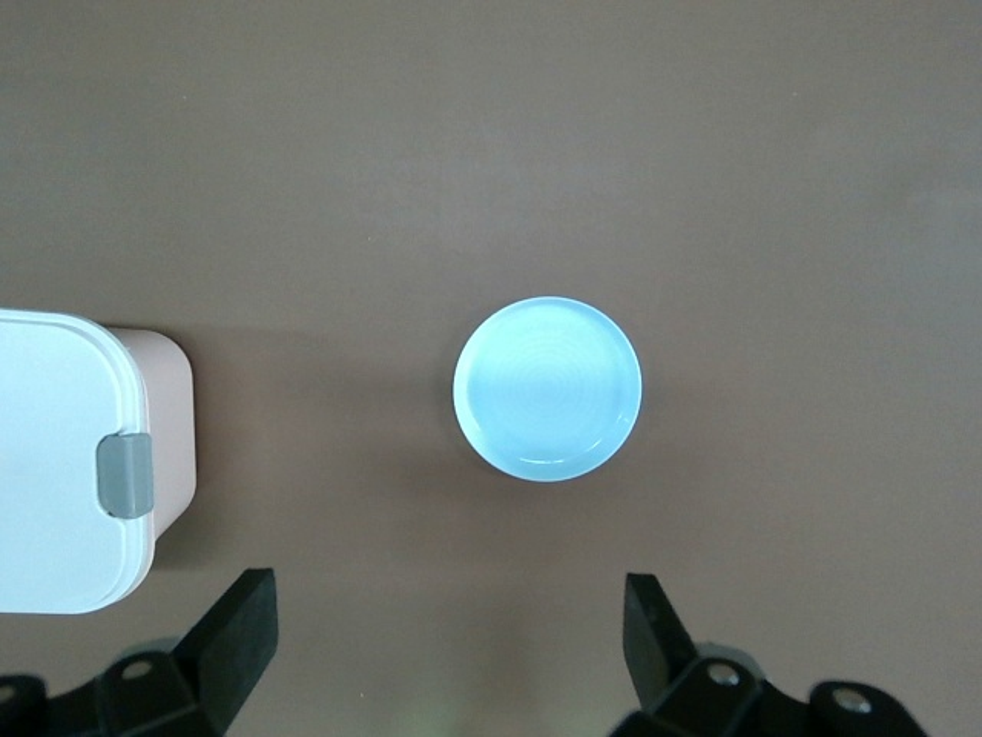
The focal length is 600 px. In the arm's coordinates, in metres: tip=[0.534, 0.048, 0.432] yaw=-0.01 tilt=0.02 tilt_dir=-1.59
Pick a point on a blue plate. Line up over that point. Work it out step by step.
Blue plate: pixel (547, 380)
Spot straight below the gripper: (479, 370)
Gap right in the image ≈ 0.067 m
Gap up in the image ≈ -0.011 m
Image right, in the arm's axes = (cos(yaw), sin(yaw)) = (cos(-0.01), sin(-0.01)) = (1.000, -0.010)
Image up, in the arm's axes = (-sin(yaw), cos(yaw)) = (0.010, 1.000)
Move = gap right * image right + gap up * image up = 0.067 * (1.000, -0.010) + (-0.011) * (0.010, 1.000) = (0.067, -0.012) m
Goal = tip + move = (0.534, 0.048) + (0.067, -0.012) = (0.601, 0.036) m
Distance to move = sqrt(0.067^2 + (-0.012)^2) = 0.068 m
Lined up before the move (within 0.02 m)? 0.068 >= 0.02, so no
